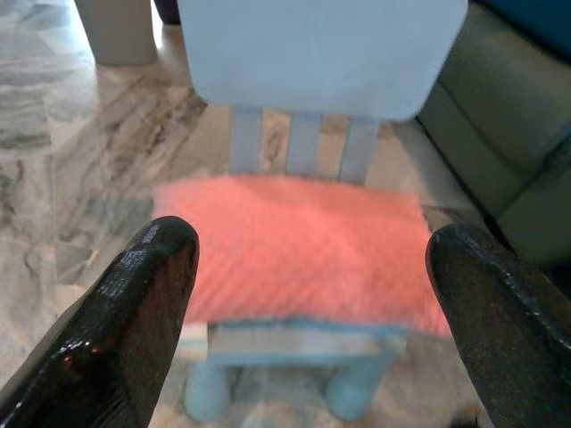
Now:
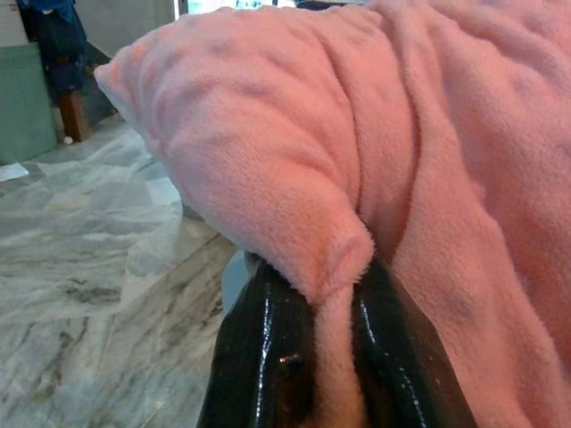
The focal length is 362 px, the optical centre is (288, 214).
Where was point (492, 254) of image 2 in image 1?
out of view
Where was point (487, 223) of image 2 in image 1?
out of view
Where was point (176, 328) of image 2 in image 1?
[121, 159]
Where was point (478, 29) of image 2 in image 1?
out of view
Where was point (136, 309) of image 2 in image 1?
[73, 148]
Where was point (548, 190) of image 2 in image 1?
out of view
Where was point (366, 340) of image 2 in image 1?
on the gripper
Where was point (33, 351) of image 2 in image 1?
out of view
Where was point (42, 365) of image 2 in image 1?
out of view
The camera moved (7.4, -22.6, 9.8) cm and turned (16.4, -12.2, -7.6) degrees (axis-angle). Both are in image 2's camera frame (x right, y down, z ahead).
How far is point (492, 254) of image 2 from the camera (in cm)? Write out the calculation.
In image 1: out of view, so can't triangulate
Depth by eye ≈ 8.2 cm
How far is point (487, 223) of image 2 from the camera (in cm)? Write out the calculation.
In image 1: out of view, so can't triangulate
Depth by eye ≈ 8.5 cm
